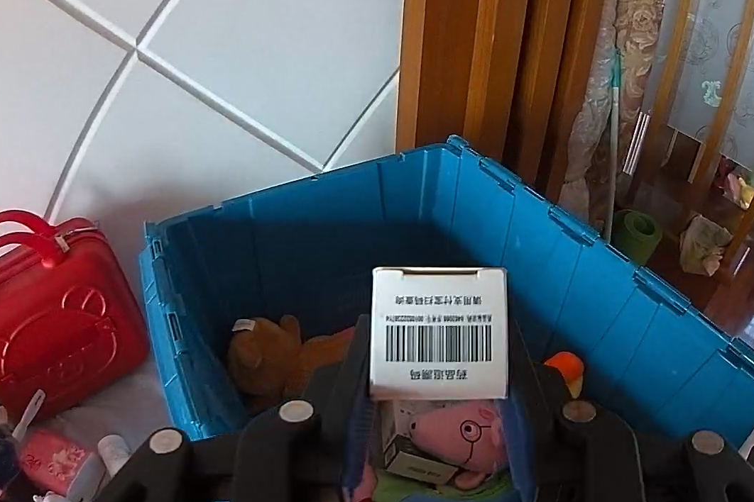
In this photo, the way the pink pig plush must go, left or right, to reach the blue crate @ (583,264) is right.
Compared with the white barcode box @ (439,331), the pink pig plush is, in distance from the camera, farther.
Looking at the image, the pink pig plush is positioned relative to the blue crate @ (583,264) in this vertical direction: down.
